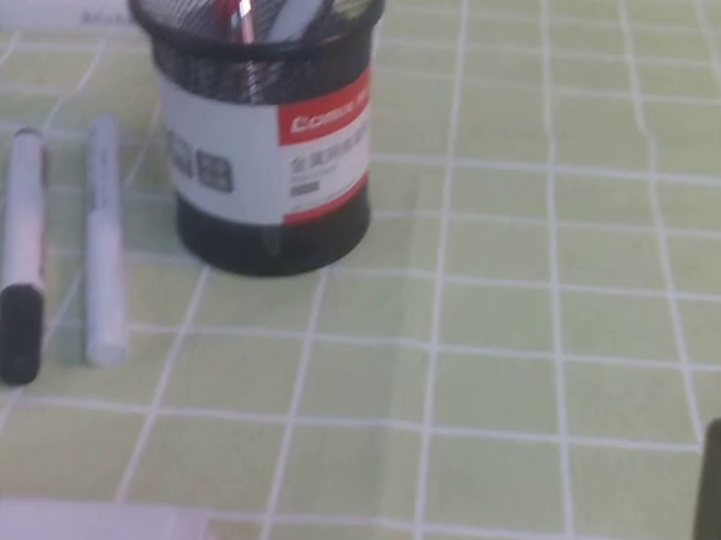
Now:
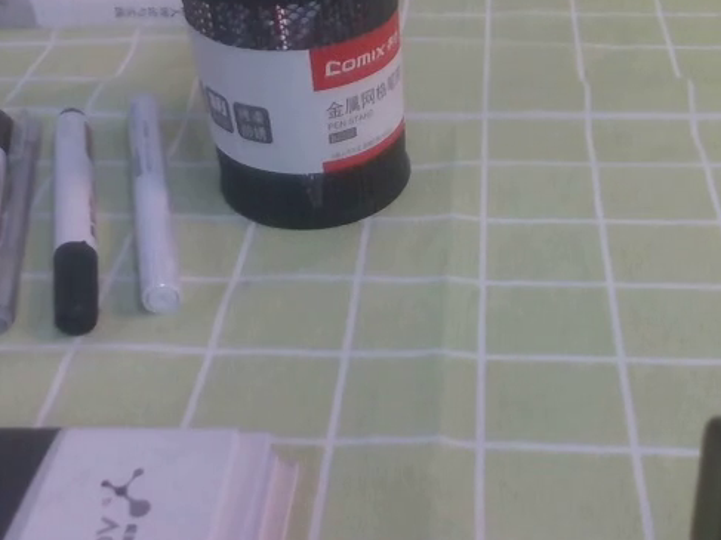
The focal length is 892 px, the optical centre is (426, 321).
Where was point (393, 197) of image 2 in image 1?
[352, 245]
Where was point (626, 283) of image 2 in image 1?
[575, 356]
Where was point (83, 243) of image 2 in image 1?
[30, 286]
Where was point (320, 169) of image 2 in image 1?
[280, 221]
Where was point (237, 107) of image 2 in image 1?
[200, 154]
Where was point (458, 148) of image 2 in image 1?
[419, 196]
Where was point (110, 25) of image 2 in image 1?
[72, 33]
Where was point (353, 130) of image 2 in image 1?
[315, 184]
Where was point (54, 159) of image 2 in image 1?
[6, 182]
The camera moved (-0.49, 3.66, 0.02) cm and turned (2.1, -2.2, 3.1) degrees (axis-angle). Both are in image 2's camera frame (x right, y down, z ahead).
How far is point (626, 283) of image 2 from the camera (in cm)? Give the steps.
In image 1: (575, 356)
Lens distortion: small
With the camera's turn undone = (575, 356) rotated by (-2.1, 2.2, -3.1) degrees = (613, 380)
Shift in y = 380 - 283 = 97 px
Pixels from centre = 380 - 321 = 59 px
Depth = (focal length × move down - pixels from centre × move ahead) / shift = (892 × 3.66 - 59 × 0.02) / 97 = (3264.72 - 1.18) / 97 = 3263.54 / 97 = 33.6 cm
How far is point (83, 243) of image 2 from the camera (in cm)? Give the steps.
In image 1: (30, 286)
Lens distortion: small
With the camera's turn undone = (30, 286) rotated by (-2.1, 2.2, -3.1) degrees = (70, 339)
Shift in y = 339 - 243 = 96 px
Pixels from centre = 339 - 321 = 18 px
Depth = (focal length × move down - pixels from centre × move ahead) / shift = (892 × 3.66 - 18 × 0.02) / 96 = (3264.72 - 0.36) / 96 = 3264.36 / 96 = 34.0 cm
